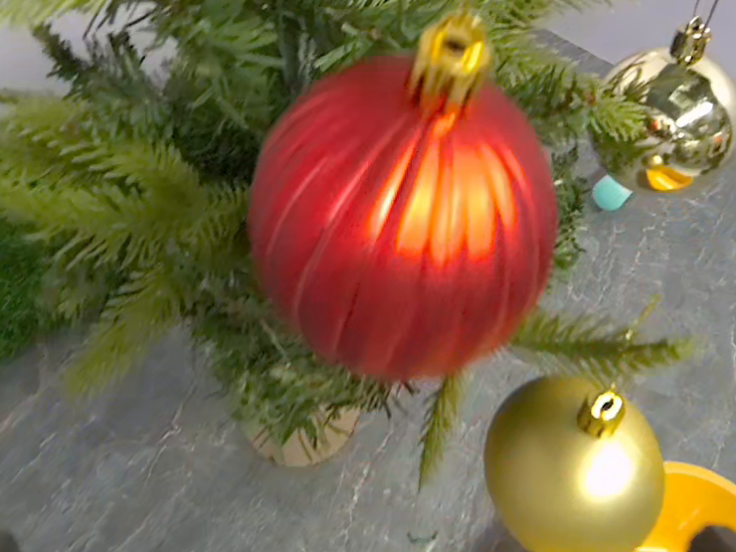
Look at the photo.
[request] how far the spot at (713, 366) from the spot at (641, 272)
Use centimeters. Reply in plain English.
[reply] My estimate is 8.5 cm.
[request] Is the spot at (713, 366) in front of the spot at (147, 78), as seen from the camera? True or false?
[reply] False
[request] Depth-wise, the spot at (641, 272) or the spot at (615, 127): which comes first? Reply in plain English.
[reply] The spot at (615, 127) is closer.
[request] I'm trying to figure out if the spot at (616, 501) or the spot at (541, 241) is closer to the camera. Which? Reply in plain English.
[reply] The spot at (541, 241) is the nearer one.
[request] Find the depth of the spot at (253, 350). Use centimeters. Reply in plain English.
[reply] Around 23.0 cm.
